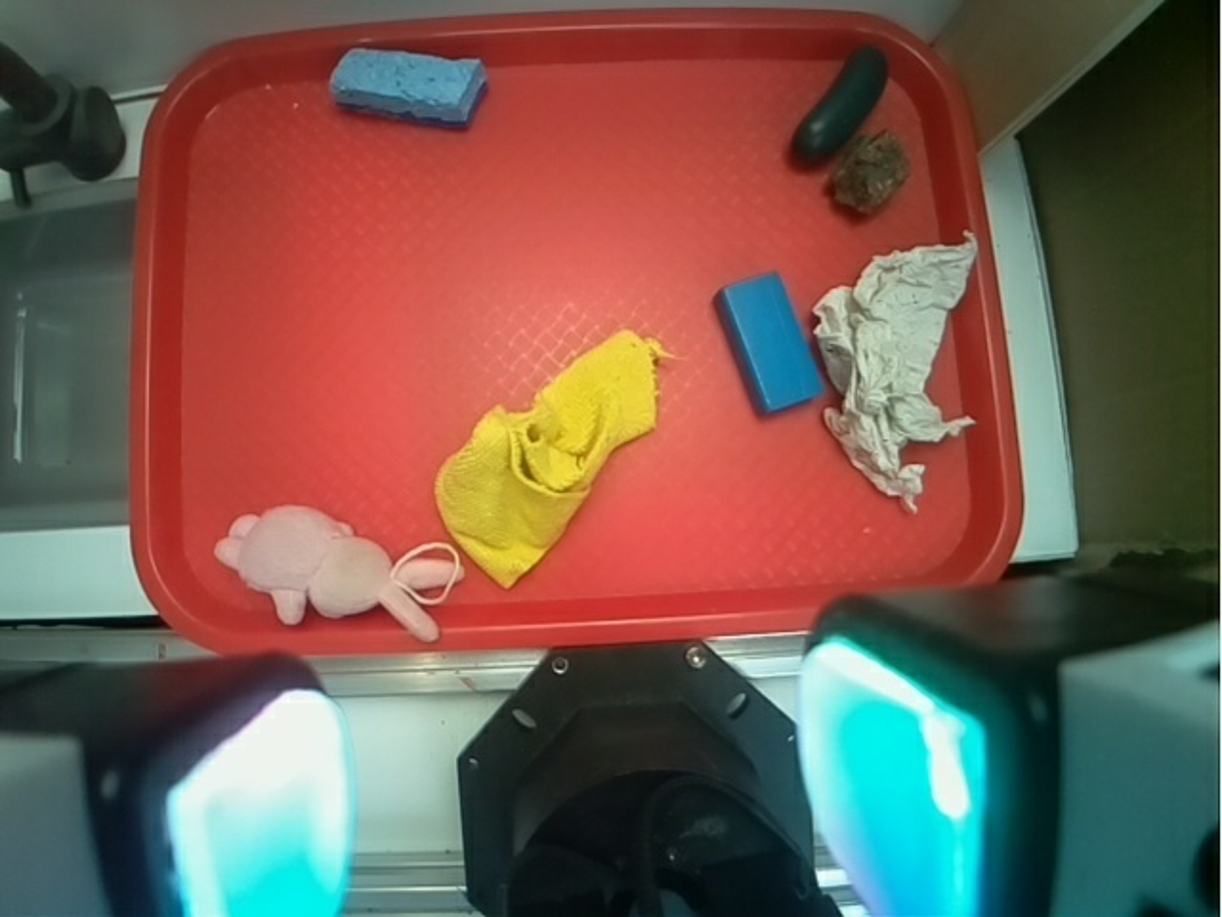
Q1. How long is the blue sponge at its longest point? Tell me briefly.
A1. About 7.6 cm.

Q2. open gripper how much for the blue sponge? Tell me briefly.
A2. Somewhere near 3.1 cm.

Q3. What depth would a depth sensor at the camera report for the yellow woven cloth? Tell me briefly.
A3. Approximately 28.5 cm.

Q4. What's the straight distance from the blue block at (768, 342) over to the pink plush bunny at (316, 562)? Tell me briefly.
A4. They're about 23.1 cm apart.

